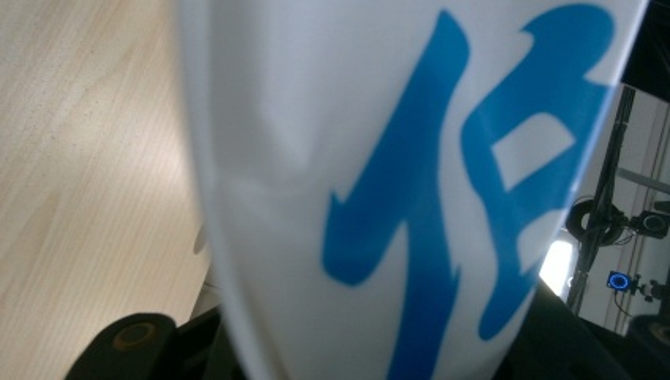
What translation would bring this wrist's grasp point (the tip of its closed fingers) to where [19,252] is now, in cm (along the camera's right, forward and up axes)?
(-15.3, 4.4, -2.2)

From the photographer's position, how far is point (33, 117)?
14.1cm

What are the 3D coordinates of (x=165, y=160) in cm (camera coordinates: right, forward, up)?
(-13.0, 26.3, 2.2)

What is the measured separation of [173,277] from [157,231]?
0.10m

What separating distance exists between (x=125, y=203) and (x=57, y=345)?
0.306 ft

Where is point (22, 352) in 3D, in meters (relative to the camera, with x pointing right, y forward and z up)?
(-0.165, 0.181, -0.086)

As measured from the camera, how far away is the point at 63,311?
7.98 inches

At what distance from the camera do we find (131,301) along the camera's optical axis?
0.29 m

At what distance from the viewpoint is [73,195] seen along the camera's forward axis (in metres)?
0.18

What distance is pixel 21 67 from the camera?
0.13 m

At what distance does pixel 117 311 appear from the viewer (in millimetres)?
268

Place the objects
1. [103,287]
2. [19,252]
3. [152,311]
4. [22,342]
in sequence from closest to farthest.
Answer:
[19,252] → [22,342] → [103,287] → [152,311]

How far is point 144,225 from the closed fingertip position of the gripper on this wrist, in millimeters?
220

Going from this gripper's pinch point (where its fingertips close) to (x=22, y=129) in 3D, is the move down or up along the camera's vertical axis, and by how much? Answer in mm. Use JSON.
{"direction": "up", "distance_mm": 31}

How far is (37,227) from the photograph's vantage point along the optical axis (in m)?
0.16

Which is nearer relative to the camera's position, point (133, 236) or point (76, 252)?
point (76, 252)

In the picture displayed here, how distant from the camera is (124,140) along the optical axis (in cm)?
20.4

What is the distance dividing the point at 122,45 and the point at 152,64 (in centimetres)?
3.0

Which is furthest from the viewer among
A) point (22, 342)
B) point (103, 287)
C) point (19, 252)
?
point (103, 287)

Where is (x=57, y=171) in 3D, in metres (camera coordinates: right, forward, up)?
(-0.132, 0.162, 0.009)

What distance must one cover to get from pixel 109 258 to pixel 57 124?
0.11 meters

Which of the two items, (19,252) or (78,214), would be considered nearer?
(19,252)

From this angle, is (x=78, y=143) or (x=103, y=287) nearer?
(x=78, y=143)

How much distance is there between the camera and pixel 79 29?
14.9 cm

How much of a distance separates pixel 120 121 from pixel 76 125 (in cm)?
3.3

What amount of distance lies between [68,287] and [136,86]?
4.89 inches
